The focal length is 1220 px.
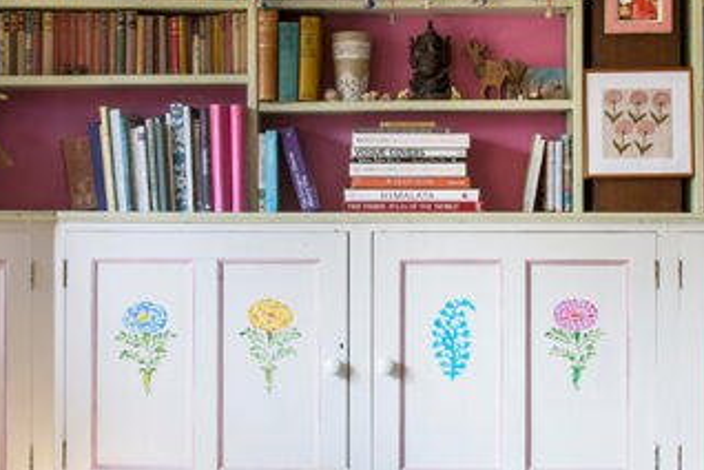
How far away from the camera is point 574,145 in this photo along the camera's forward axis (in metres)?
3.79

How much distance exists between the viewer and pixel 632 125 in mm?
3775

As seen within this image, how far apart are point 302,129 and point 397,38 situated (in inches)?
17.3

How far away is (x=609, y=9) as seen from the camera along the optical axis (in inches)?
150

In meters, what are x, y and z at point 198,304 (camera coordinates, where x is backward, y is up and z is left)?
(-3.62, -0.21, 0.46)

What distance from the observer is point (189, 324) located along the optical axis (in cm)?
361

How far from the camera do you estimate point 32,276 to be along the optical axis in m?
3.58

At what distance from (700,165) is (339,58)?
1174 millimetres

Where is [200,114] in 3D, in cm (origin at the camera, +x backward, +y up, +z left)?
(-374, 37, 47)

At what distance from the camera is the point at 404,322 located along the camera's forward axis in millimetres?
3636

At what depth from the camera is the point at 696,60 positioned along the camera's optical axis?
3.78m

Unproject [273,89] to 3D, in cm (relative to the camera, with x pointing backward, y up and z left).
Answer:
(-382, 46, 25)

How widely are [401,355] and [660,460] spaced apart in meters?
0.83

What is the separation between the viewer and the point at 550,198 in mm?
3795

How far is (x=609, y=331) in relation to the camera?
3627 mm

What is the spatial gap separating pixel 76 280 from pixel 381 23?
1.32 m

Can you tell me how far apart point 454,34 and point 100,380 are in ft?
5.25

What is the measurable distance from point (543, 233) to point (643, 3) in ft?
2.69
